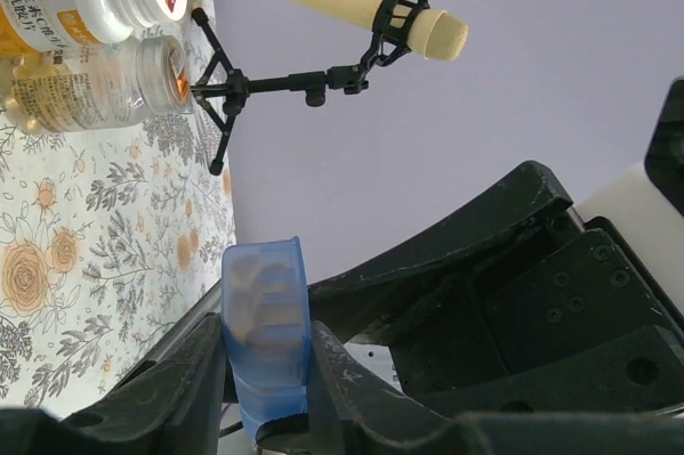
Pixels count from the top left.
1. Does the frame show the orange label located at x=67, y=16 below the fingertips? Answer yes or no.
No
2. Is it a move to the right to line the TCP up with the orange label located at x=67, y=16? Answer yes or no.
No
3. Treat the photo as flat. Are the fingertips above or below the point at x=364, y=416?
Above
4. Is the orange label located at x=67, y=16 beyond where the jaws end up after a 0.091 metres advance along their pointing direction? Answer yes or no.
Yes
